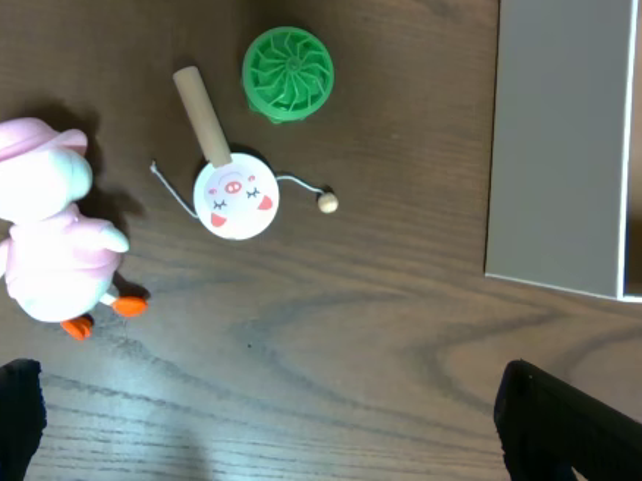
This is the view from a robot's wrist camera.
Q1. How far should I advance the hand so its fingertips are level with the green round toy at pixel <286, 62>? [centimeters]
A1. Approx. 20.1 cm.

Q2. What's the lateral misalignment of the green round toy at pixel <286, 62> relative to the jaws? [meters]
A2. 0.014 m right.

